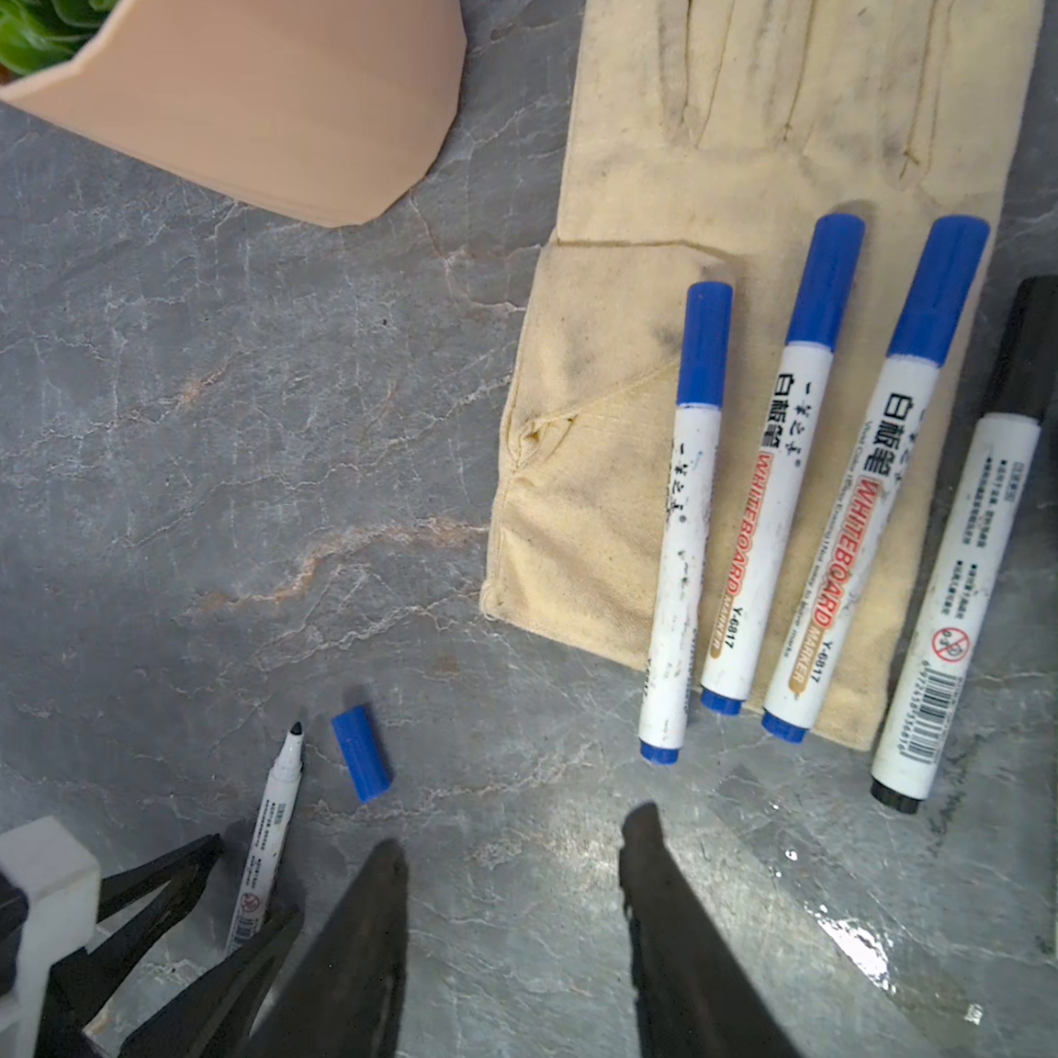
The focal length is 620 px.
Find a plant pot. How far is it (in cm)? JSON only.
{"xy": [274, 116], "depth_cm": 17.8}
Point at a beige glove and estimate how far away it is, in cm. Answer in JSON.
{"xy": [770, 116], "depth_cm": 18.7}
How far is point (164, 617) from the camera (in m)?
0.318
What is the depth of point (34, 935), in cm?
17.7
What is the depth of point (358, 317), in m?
0.265
